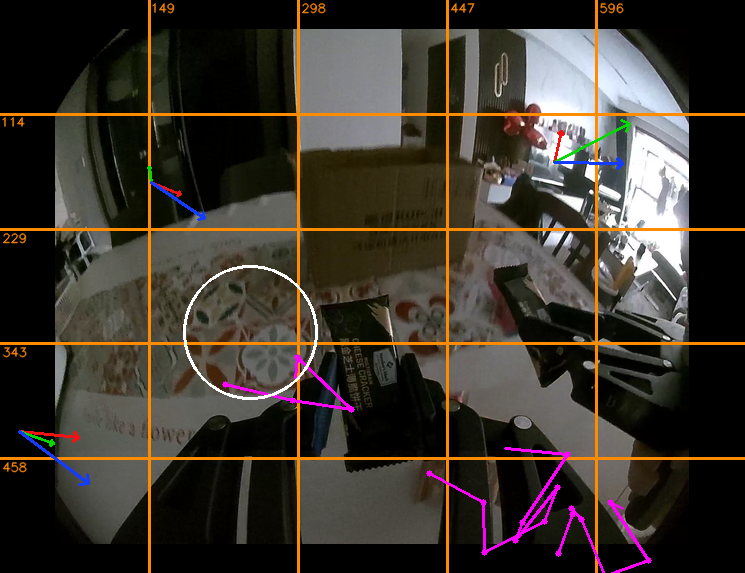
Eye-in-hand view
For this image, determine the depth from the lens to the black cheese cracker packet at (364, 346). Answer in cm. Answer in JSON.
{"answer_cm": 11.6}
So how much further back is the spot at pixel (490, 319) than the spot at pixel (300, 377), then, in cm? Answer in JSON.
{"answer_cm": 5.1}
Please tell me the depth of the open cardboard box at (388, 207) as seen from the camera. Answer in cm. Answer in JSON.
{"answer_cm": 25.6}
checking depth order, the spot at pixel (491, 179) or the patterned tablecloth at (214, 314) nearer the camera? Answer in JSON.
{"answer": "patterned tablecloth at (214, 314)"}
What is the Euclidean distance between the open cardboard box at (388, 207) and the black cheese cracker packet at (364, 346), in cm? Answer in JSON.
{"answer_cm": 18.9}
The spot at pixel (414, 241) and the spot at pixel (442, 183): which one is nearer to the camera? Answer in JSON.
{"answer": "spot at pixel (442, 183)"}
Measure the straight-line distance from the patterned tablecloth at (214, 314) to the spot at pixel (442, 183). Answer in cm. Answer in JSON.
{"answer_cm": 33.3}
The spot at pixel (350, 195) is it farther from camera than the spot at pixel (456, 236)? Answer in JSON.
{"answer": false}
